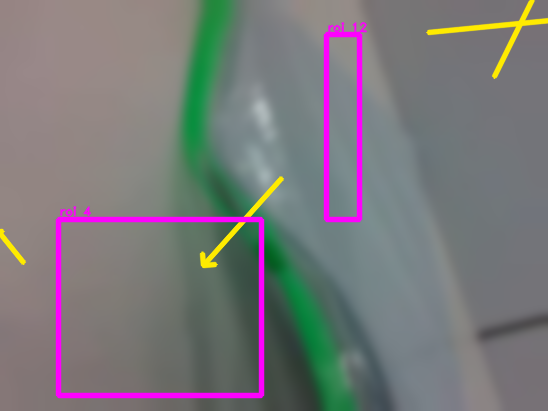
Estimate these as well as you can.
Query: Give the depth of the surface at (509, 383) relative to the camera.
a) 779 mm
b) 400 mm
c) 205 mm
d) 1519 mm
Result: b
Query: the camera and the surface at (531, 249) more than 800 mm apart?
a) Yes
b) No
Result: b
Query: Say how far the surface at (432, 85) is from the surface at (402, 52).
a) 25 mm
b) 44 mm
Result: b
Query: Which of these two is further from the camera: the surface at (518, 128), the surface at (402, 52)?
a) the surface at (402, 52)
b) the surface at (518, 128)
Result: a
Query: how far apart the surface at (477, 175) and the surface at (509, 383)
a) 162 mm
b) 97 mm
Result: a
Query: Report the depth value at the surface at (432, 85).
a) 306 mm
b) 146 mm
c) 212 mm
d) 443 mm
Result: d
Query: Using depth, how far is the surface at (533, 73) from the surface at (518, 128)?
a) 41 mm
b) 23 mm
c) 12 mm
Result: a
